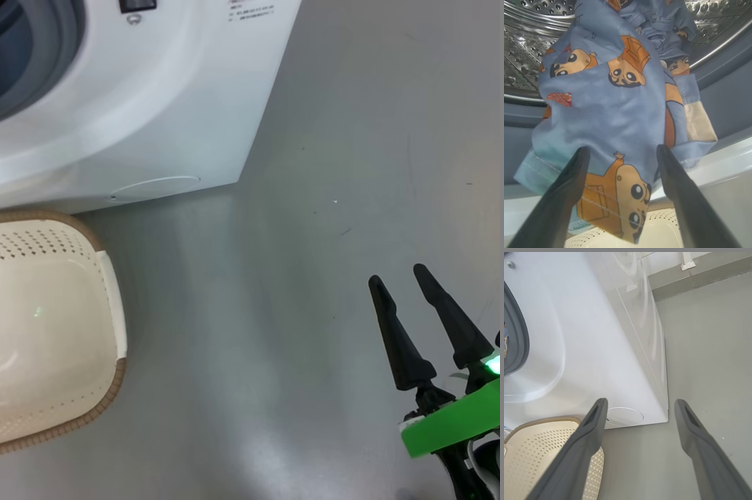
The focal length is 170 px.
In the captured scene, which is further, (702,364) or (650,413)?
(702,364)

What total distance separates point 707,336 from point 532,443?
2.264ft

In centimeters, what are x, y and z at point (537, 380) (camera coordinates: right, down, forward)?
(-19.9, 1.1, 37.8)

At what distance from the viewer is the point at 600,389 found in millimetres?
357

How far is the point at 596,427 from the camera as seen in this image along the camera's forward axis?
8.0cm

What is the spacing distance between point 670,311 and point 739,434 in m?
0.623

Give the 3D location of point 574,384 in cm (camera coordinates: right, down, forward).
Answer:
(-10.8, 1.7, 34.9)

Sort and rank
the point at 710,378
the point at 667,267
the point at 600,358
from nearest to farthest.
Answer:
the point at 600,358, the point at 710,378, the point at 667,267

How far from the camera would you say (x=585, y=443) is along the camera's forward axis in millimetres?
71

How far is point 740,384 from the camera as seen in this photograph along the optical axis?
0.444 m

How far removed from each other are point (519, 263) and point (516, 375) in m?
0.248

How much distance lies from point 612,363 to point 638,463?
0.286m

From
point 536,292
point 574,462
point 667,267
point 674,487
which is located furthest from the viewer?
point 667,267

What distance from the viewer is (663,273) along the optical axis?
91.9 cm

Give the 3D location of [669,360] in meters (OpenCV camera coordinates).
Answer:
(0.151, -0.059, 0.611)

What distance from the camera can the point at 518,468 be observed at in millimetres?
493

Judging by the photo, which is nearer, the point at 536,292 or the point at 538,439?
the point at 536,292

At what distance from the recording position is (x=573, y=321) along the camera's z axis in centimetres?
23.3

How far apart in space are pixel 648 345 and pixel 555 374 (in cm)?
20.2

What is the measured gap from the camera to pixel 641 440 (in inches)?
18.30

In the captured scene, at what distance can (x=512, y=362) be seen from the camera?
0.335 m

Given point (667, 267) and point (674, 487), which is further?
point (667, 267)

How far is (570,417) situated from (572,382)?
0.457 feet
